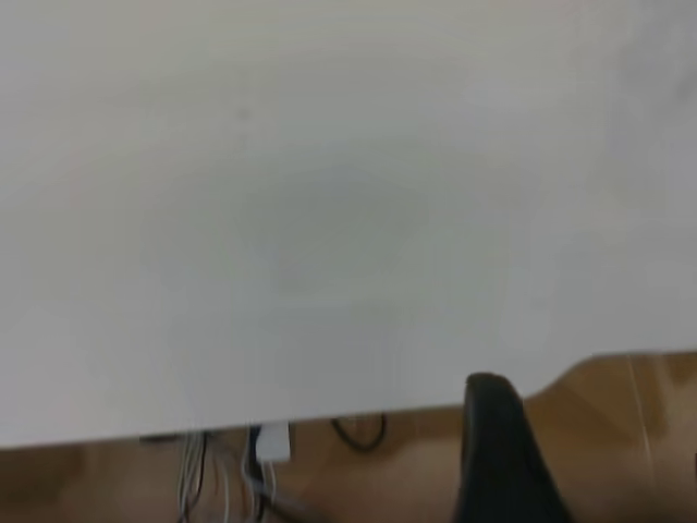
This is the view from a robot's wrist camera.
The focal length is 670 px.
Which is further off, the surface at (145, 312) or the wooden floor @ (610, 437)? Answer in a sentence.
Of the two, the surface at (145, 312) and the wooden floor @ (610, 437), the farther is the wooden floor @ (610, 437).
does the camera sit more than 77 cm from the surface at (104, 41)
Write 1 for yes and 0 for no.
0
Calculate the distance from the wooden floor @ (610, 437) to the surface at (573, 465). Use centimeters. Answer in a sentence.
The direct distance between the wooden floor @ (610, 437) and the surface at (573, 465) works out to 9.5 cm.
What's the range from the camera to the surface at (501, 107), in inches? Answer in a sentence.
The surface at (501, 107) appears at a camera distance of 20.4 in.
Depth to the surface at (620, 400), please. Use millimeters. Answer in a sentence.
From the lens, the surface at (620, 400) is about 1362 mm away.
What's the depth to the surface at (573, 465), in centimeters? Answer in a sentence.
From where the picture was taken, the surface at (573, 465) is about 132.9 cm away.
